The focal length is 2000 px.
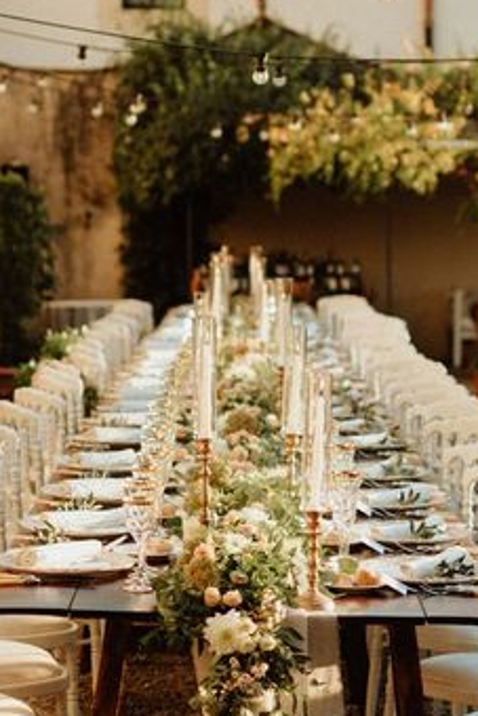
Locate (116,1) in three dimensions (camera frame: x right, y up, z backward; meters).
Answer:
(-1.29, 3.76, -20.98)

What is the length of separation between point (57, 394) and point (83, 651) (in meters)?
1.68

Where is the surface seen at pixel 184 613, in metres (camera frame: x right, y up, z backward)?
(-0.13, -0.63, -4.95)

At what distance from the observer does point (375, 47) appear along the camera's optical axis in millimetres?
21246

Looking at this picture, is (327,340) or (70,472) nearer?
(70,472)

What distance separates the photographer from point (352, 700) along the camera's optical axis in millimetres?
7476

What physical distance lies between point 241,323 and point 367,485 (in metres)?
5.52

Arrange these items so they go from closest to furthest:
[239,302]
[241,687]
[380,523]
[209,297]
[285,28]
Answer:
1. [241,687]
2. [380,523]
3. [209,297]
4. [239,302]
5. [285,28]

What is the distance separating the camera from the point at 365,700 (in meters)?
7.41

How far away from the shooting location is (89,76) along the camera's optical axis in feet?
64.2

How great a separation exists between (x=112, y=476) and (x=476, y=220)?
44.1 ft

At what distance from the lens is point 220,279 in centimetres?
1352

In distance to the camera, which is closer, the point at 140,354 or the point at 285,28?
the point at 140,354

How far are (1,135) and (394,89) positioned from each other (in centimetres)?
377

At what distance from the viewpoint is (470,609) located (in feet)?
16.8

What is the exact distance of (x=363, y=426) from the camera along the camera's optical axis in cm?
891

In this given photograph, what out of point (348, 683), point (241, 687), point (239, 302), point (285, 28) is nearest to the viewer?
point (241, 687)

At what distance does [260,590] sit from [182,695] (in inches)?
106

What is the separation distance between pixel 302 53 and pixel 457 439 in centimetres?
1172

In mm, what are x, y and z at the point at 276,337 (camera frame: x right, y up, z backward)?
(204, 108, -10808)

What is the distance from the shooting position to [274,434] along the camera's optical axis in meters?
7.59

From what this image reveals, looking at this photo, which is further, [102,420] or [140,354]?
[140,354]

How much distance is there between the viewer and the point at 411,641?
5.27 m
